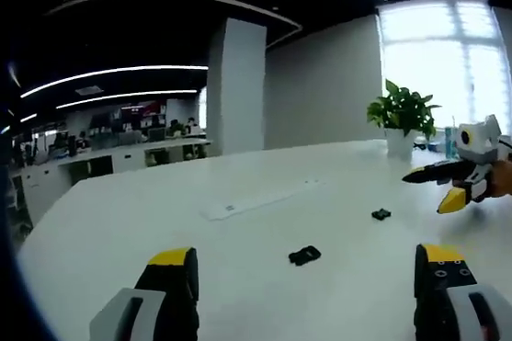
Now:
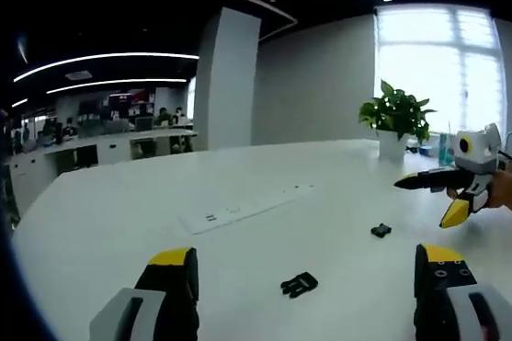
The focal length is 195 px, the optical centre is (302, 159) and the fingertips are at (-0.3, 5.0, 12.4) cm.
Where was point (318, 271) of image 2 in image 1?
[321, 246]
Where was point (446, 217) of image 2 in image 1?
[443, 203]
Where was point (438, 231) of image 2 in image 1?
[439, 217]
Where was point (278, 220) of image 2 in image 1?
[286, 208]
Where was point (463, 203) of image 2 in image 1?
[460, 191]
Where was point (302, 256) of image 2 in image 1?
[307, 236]
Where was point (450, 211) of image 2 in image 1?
[447, 198]
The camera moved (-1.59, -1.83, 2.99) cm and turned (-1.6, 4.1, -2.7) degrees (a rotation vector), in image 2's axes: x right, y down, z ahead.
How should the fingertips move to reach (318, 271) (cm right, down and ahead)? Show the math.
In image 1: (321, 246)
Lens distortion: too large to triangulate
Estimated depth ~ 17.7 cm
Right of the camera ~ 1.7 cm
Down from the camera ~ 11.5 cm
From the fingertips = (right, down, depth) - fingertips = (1.7, 11.5, 17.7) - (-0.3, 5.0, 12.4) = (2.0, 6.5, 5.3) cm
Would closing now pinch that exact spot? no
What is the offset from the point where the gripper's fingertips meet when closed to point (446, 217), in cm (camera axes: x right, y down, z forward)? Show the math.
In image 1: (443, 203)
Lens distortion: too large to triangulate
Estimated depth ~ 17.5 cm
Right of the camera ~ 16.9 cm
Down from the camera ~ 6.8 cm
From the fingertips = (right, down, depth) - fingertips = (16.9, 6.8, 17.5) - (-0.3, 5.0, 12.4) = (17.2, 1.8, 5.1) cm
Would closing now pinch that exact spot? no
